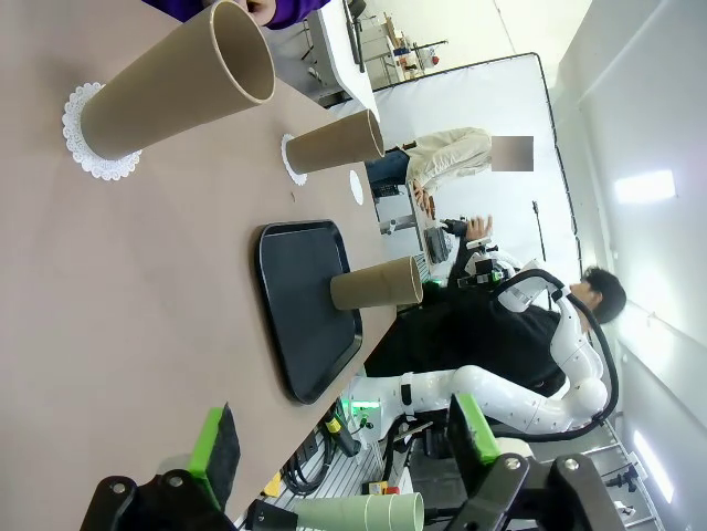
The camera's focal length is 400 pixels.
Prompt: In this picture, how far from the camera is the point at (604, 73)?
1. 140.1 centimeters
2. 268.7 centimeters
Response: 2. 268.7 centimeters

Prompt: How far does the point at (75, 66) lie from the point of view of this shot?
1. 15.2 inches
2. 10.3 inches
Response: 2. 10.3 inches

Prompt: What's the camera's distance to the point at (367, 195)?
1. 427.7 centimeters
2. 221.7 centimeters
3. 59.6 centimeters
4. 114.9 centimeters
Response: 4. 114.9 centimeters

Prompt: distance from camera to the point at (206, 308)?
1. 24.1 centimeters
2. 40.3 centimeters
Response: 2. 40.3 centimeters

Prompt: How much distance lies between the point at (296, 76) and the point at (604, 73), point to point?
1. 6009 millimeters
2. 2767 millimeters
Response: 2. 2767 millimeters

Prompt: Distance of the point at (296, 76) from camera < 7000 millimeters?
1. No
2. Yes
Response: 2. Yes

